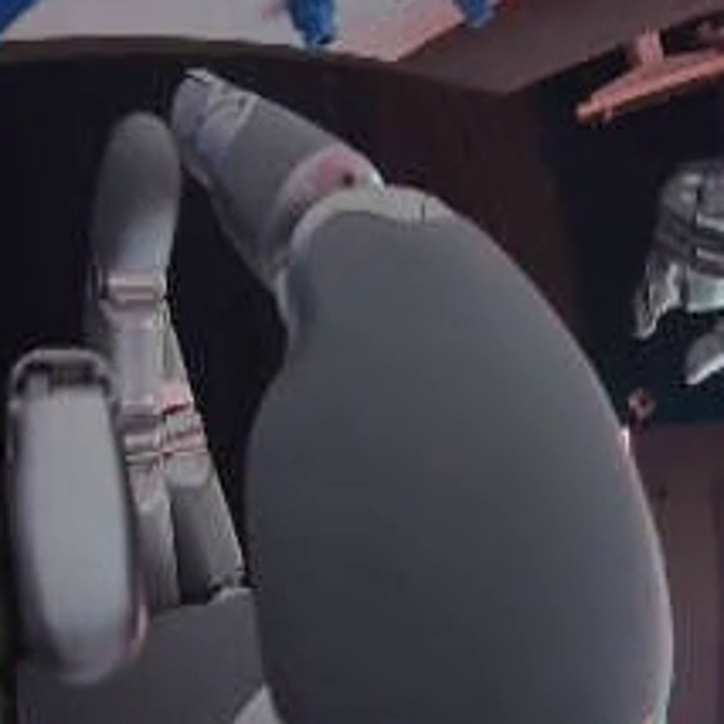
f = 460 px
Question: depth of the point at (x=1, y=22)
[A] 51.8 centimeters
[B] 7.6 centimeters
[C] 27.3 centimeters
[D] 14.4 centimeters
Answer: B

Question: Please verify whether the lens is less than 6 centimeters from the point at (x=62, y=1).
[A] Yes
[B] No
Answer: B

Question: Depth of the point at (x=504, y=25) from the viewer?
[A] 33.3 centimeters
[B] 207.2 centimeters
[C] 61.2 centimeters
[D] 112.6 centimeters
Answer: A

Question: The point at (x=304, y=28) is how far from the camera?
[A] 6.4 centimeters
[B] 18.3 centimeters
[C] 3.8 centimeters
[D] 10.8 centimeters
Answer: B

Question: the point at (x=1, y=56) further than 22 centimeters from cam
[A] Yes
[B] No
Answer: B

